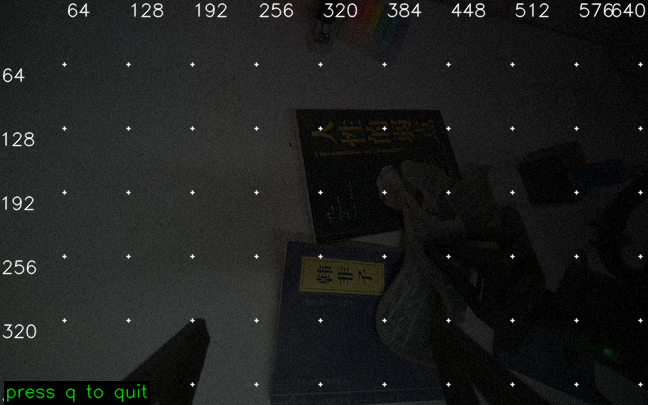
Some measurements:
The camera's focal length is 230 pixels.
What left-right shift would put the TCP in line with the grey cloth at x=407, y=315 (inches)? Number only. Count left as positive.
-3.5

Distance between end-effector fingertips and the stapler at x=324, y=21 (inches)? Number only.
13.1

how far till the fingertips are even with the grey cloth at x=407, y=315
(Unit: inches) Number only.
3.8

